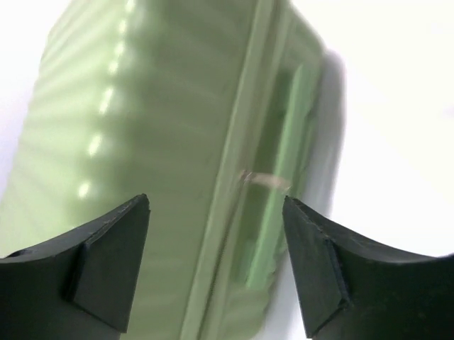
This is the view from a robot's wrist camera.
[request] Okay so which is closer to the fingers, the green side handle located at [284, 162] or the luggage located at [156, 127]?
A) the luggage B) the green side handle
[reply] A
